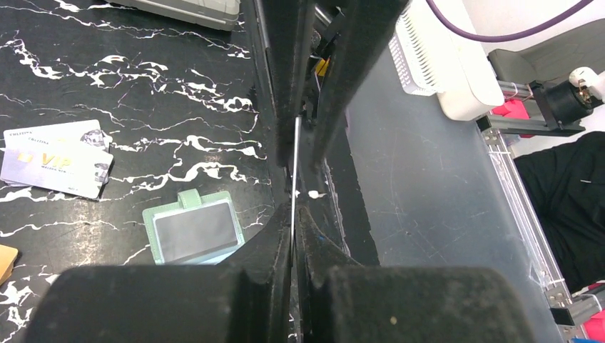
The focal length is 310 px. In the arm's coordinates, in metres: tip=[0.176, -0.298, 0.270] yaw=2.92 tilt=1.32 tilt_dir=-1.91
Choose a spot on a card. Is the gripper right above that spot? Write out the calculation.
Card: pixel (57, 166)
Spot straight below the gripper: (203, 270)
Gap right in the picture: about -0.166 m
Gap up in the picture: about 0.096 m
Picture right, in the arm's axes = (cos(yaw), sin(yaw)) = (cos(2.92), sin(2.92)) = (-0.976, 0.220)
Picture up, in the arm's axes = (-sin(yaw), cos(yaw)) = (-0.220, -0.976)
Move = gap right * picture right + gap up * picture up = -0.166 * (-0.976, 0.220) + 0.096 * (-0.220, -0.976) = (0.141, -0.130) m
Target = tip + move = (0.176, -0.298) + (0.141, -0.130) = (0.317, -0.428) m
Distance to move = sqrt(0.141^2 + (-0.130)^2) = 0.192 m
Lined up (within 0.02 m)? 0.192 >= 0.02, so no
